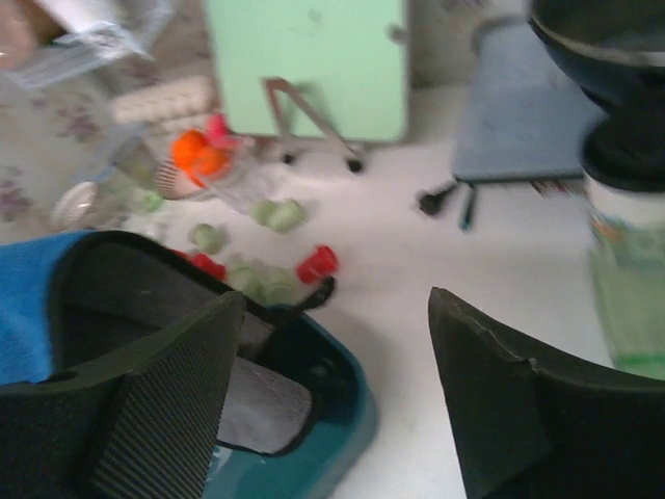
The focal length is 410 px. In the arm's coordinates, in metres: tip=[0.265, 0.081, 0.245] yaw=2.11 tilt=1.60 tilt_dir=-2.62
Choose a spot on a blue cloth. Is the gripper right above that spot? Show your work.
Blue cloth: pixel (28, 262)
Where the gripper would land: (450, 461)
Error right in the picture ≈ -0.184 m
Error up in the picture ≈ 0.068 m
Picture right, in the arm's axes = (cos(yaw), sin(yaw)) = (cos(2.11), sin(2.11)) = (-0.513, 0.858)
Picture up, in the arm's axes = (-sin(yaw), cos(yaw)) = (-0.858, -0.513)
Move = error right × picture right + error up × picture up = -0.184 × (-0.513, 0.858) + 0.068 × (-0.858, -0.513) = (0.036, -0.193) m
Goal = tip + move = (0.265, 0.081) + (0.036, -0.193) = (0.301, -0.112) m
Length of the move = √(0.036² + (-0.193)²) = 0.196 m
Lined up (within 0.02 m)? 0.196 ≥ 0.02, so no
